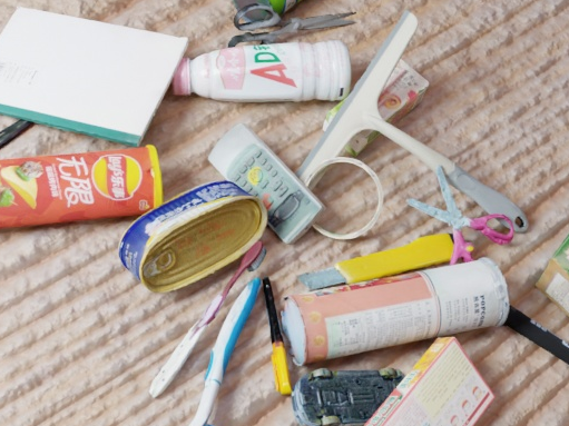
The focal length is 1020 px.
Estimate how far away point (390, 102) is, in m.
1.13
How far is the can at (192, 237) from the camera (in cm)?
100.3
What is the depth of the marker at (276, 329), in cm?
99.6
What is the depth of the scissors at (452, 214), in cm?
107.3
